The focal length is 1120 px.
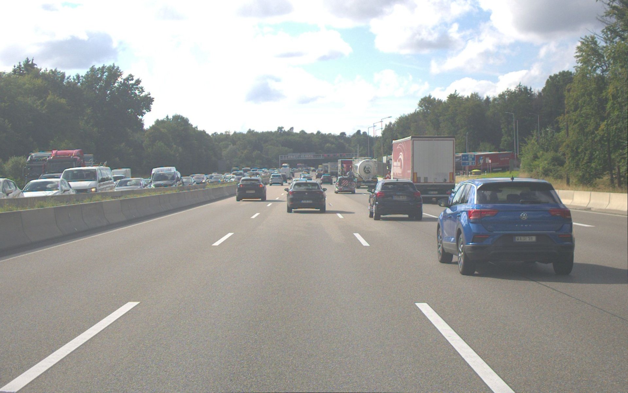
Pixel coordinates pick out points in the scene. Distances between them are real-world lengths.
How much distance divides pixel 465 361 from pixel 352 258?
40.6 ft

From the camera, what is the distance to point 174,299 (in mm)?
14263

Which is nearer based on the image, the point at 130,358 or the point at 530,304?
the point at 130,358

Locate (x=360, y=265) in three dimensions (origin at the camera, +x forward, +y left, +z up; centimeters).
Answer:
(1978, -86, -128)

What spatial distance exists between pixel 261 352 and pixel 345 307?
142 inches

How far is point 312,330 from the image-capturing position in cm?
1147

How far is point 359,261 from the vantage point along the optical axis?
67.7 feet

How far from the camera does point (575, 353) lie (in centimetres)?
987

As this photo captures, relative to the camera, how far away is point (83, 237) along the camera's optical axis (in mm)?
28473

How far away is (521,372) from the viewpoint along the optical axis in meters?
8.91

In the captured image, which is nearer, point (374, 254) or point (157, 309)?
point (157, 309)

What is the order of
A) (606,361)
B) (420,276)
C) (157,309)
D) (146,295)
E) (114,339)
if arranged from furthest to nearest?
(420,276) → (146,295) → (157,309) → (114,339) → (606,361)

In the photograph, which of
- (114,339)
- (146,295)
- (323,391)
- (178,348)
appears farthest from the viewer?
(146,295)

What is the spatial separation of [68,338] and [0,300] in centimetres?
367

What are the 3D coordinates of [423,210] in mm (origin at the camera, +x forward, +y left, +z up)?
(39544, -3937, -615)

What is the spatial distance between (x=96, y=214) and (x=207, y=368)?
25042mm

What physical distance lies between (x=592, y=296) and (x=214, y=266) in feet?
23.5

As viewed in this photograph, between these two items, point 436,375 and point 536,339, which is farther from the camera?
point 536,339

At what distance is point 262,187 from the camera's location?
7183cm

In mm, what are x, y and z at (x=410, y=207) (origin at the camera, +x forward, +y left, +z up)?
(39354, -3458, -511)

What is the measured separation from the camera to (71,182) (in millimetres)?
43577

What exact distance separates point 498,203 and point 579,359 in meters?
6.70

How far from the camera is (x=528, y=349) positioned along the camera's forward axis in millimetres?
10023
